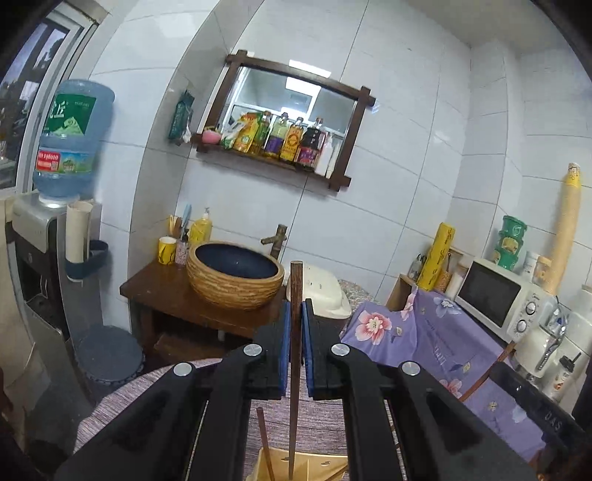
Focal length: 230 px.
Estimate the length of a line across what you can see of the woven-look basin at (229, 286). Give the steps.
Actual span: about 33.4 cm
Opposite edges: (186, 262), (277, 290)
Span in pixels = sqrt((277 - 186)^2 + (290 - 262)^2) = 95 px
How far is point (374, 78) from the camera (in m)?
0.917
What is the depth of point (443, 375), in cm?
65.2
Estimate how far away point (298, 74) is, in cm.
85.3
